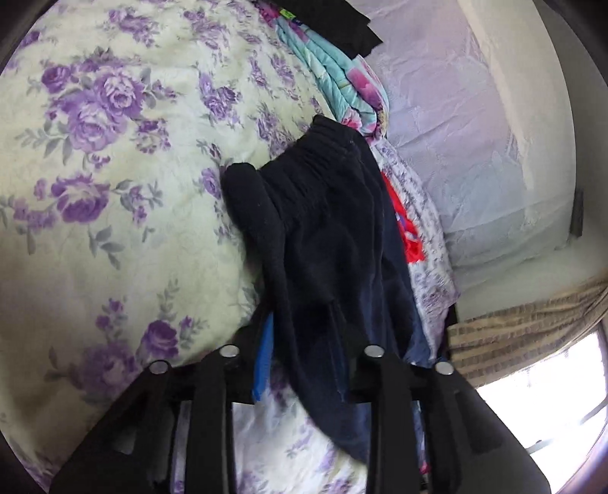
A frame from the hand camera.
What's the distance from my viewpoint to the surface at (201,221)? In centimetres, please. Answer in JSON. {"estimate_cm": 9.6}
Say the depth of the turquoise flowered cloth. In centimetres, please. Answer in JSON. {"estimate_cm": 37.8}
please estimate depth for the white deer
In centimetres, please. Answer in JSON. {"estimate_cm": null}
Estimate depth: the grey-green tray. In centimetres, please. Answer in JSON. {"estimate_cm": null}
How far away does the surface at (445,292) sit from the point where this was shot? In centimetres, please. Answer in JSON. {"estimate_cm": 100.1}
